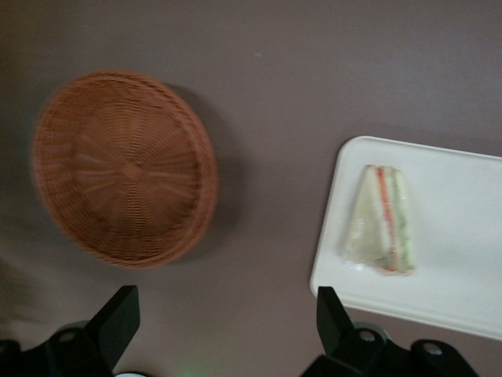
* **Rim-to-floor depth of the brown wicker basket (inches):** 1.7
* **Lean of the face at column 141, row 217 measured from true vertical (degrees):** 85
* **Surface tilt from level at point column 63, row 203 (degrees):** 53
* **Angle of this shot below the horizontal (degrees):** 74
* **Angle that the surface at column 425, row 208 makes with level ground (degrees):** 1
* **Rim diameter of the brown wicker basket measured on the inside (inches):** 10.9
